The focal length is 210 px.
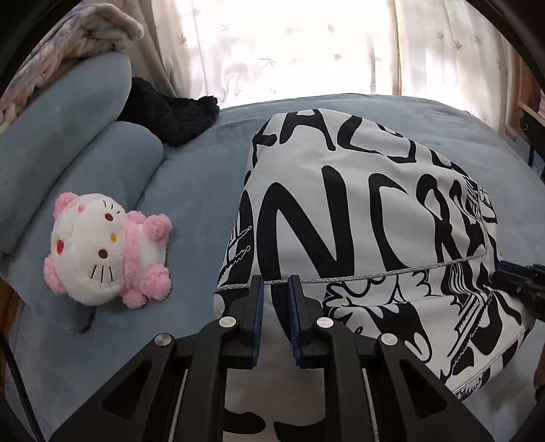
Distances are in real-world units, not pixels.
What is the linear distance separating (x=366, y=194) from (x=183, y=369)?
0.16 metres

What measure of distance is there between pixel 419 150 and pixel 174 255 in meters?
0.40

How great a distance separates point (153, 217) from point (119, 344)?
0.23 meters

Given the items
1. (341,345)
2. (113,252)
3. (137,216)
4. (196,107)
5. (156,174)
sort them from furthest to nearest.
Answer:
(196,107) → (156,174) → (137,216) → (113,252) → (341,345)

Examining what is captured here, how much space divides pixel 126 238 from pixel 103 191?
0.18 meters

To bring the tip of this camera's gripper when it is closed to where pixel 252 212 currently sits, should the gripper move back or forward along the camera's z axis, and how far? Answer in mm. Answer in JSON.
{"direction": "forward", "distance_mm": 30}

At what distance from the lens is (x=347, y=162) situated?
0.17 m

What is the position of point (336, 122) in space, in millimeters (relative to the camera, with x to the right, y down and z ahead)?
(73, -120, 206)

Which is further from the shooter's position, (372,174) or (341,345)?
(372,174)

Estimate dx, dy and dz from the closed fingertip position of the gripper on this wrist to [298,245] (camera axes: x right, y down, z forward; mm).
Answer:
(17, -25, 4)

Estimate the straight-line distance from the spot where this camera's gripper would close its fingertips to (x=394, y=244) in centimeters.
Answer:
9.3

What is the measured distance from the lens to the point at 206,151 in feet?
1.82

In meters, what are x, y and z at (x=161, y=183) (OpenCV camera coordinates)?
(-0.291, -0.123, 0.494)

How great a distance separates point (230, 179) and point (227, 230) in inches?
5.59

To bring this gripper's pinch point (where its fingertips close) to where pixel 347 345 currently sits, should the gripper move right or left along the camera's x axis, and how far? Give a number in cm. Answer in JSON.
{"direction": "right", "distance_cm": 2.7}

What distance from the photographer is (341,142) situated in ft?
0.63

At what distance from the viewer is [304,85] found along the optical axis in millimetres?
820

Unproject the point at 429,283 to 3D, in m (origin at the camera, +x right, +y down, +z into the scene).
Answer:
(0.117, 0.040, 0.121)

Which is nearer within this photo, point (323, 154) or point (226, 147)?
point (323, 154)

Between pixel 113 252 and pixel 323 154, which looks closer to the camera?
pixel 323 154

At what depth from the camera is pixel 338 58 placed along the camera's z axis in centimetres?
70.1

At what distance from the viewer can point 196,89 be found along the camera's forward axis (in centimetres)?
87.6

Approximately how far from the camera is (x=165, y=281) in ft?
0.95

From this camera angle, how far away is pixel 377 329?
101mm

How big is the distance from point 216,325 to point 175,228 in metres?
0.35

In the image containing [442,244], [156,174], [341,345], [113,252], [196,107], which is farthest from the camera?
[196,107]

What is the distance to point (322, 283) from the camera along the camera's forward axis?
0.398 feet
